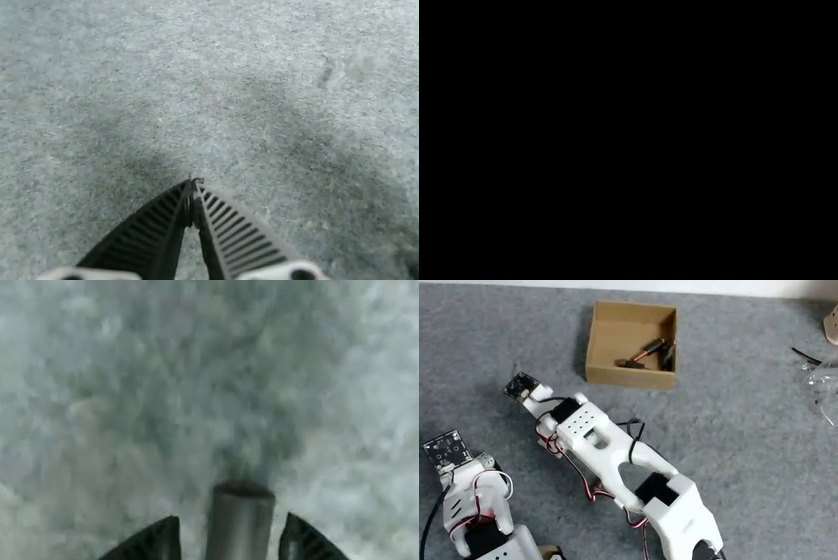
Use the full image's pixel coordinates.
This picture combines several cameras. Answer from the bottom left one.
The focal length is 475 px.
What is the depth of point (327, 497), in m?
0.140
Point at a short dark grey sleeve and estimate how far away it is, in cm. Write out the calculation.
Location: (238, 547)
Edges: (206, 543), (266, 552)
Apparent size = √((266 − 206)² + (552 − 543)²) = 61 px
Actual size ≈ 1.7 cm
Depth = focal length × actual size / apparent size = 475 × 1.7 / 61 = 13.2 cm
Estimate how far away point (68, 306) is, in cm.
12.8
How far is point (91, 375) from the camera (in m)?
0.132
